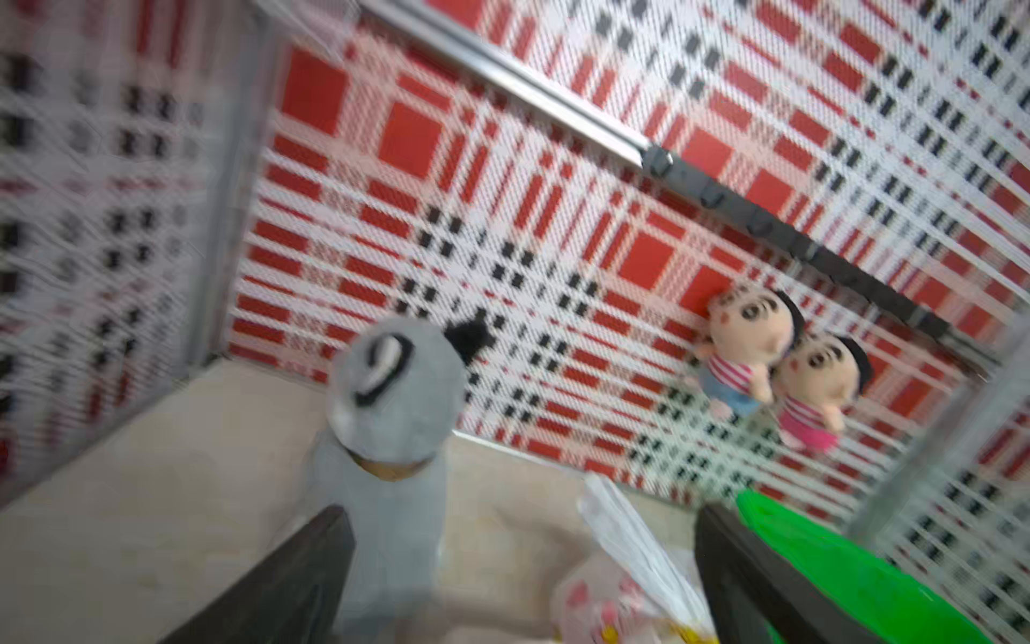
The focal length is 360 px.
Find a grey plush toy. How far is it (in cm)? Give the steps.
Location: (377, 468)
Edge pixels: (309, 457), (445, 489)
Span in the image = √((445 − 309)² + (489 − 457)²) = 140 px
True span ≈ 11.3 cm
Depth = focal length × true span ÷ span in the image = 360 × 11.3 ÷ 140 = 29.1 cm
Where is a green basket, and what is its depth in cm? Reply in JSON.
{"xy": [899, 609], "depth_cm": 57.2}
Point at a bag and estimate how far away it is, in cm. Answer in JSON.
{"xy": [631, 598], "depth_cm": 28.0}
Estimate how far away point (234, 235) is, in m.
0.457
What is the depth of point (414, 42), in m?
0.422
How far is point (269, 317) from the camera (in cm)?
52.0
